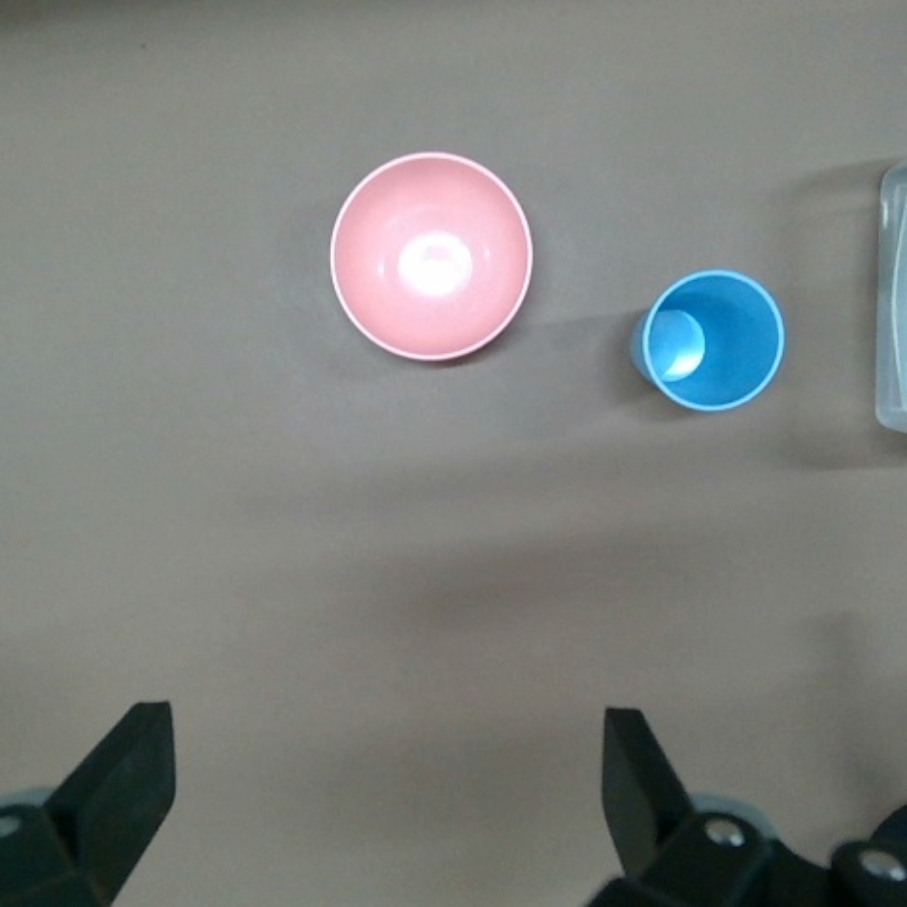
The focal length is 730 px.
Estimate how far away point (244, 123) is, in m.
0.537
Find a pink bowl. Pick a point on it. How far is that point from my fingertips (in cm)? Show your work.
Where the fingertips would meet: pixel (395, 722), depth ~ 16.4 cm
Pink bowl: pixel (431, 235), depth ~ 52.7 cm
Ahead = object depth - fingertip depth = 52.7 - 16.4 = 36.3 cm
Right of the fingertips ~ 0.3 cm
Down from the fingertips ~ -21.9 cm
Total distance = sqrt(ahead**2 + right**2 + down**2) = sqrt(36.3**2 + 0.3**2 + (-21.9)**2) = 42.4 cm
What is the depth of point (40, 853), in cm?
10.0
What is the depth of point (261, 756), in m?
0.594
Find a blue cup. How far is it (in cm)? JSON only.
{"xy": [709, 341], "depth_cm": 52.8}
